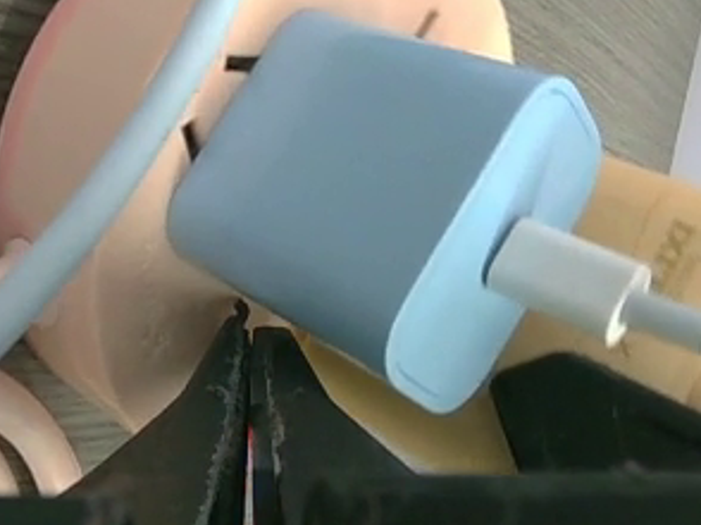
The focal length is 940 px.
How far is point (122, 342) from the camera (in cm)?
13.1
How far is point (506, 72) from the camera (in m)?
0.110
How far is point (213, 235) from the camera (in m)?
0.120
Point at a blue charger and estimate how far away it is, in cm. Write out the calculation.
Pixel: (370, 168)
Edge pixels: (307, 328), (465, 53)
Apparent size = sqrt((465 - 307)**2 + (328 - 53)**2) = 317 px
True size ~ 3.8 cm
Distance from the camera = focal length * true size / apparent size = 940 * 3.8 / 317 = 11.3 cm
